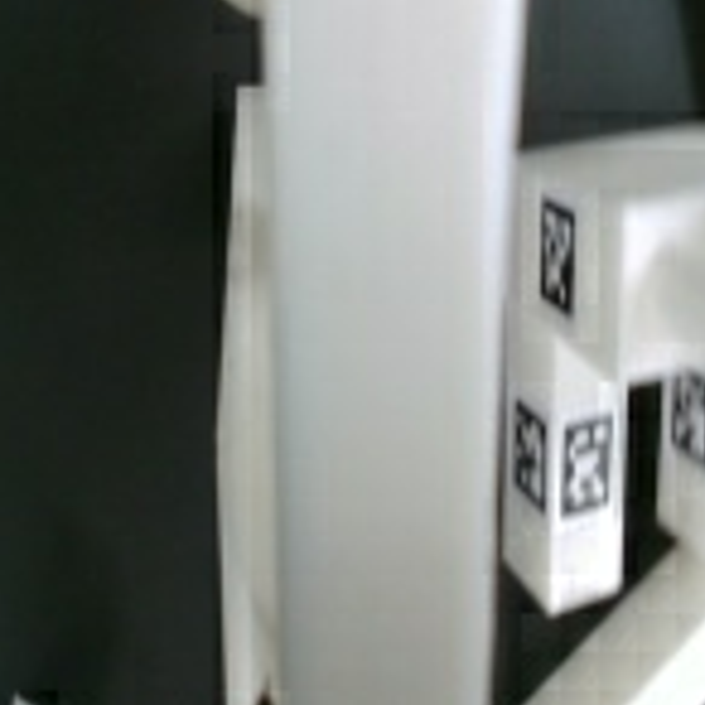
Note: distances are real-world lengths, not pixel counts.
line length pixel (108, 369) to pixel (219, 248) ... 44 millimetres
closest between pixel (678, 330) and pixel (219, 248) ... pixel (678, 330)
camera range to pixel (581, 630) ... 323 millimetres
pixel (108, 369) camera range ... 255 millimetres
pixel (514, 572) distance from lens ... 297 millimetres
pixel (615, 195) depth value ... 227 millimetres
